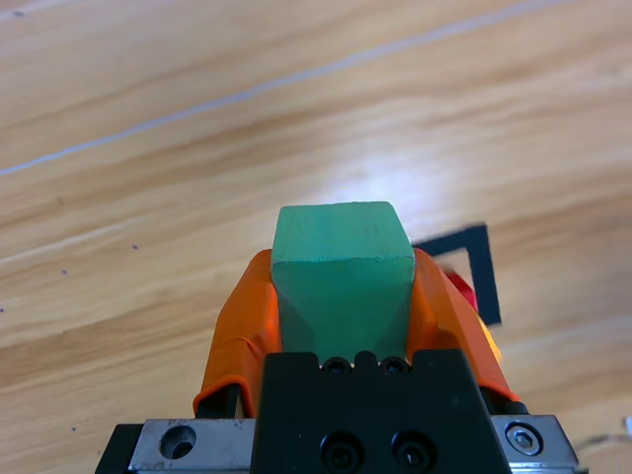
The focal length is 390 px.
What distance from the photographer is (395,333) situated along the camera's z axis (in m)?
0.123

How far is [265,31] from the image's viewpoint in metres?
0.282

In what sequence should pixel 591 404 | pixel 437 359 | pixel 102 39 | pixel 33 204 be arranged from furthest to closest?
pixel 591 404, pixel 33 204, pixel 102 39, pixel 437 359

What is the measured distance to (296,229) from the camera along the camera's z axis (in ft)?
0.425

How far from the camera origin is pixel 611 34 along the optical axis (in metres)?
0.288

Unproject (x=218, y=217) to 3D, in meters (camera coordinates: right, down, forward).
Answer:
(-0.080, -0.018, 0.323)

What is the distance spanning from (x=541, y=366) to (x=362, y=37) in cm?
34.2

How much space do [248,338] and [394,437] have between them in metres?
0.045

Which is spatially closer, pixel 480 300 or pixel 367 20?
pixel 367 20

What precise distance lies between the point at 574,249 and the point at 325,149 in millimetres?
236

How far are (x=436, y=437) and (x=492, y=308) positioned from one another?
32.4cm

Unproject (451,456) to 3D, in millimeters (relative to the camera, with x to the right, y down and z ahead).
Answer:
(22, 34, 61)

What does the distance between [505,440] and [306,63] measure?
0.279 meters

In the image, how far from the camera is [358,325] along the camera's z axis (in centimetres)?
12.2

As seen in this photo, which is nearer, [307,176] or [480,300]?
[307,176]

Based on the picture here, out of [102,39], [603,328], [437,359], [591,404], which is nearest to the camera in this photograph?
[437,359]

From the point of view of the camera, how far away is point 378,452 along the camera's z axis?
62mm

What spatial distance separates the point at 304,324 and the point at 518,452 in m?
0.067

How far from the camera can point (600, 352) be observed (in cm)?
37.0

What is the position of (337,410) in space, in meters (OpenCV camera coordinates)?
(0.004, 0.030, 0.069)

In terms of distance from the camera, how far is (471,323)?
0.100 m

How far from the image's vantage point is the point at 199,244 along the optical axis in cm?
32.9

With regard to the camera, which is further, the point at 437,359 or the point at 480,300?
the point at 480,300
